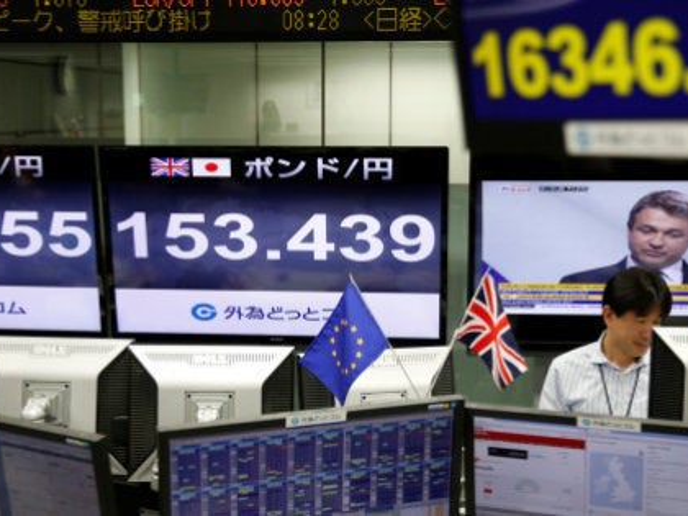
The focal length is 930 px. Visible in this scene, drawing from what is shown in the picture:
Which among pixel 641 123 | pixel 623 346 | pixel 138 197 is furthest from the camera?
pixel 138 197

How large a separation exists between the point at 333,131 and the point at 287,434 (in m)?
3.17

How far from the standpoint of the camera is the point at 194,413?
2412 millimetres

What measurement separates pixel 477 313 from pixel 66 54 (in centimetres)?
291

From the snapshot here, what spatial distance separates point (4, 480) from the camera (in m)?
2.08

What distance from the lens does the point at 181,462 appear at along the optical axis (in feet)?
6.52

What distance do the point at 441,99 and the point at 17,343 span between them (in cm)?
298

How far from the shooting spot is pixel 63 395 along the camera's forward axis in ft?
8.13

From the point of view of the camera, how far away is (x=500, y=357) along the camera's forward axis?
246 centimetres

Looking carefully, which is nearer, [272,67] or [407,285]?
[407,285]

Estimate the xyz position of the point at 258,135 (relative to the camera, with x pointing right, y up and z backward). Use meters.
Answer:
(-0.46, 0.66, -4.98)

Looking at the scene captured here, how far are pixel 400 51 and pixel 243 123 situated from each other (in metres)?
0.92

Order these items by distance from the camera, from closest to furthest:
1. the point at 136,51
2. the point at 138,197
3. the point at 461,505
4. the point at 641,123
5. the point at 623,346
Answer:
the point at 641,123 → the point at 461,505 → the point at 623,346 → the point at 138,197 → the point at 136,51

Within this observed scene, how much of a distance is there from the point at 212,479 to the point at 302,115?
3220 millimetres

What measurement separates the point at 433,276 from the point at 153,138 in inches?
81.1

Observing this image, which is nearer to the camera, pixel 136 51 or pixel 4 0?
pixel 4 0

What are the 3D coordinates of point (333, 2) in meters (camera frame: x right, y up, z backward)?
(-0.04, 1.01, -3.71)

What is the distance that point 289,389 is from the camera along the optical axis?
250 centimetres

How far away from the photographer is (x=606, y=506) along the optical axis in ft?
6.87

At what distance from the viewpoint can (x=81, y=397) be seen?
247cm

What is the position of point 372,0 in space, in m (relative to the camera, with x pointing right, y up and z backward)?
(0.11, 1.02, -3.71)

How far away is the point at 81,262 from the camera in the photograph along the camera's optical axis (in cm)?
368

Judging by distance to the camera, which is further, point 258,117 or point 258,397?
point 258,117
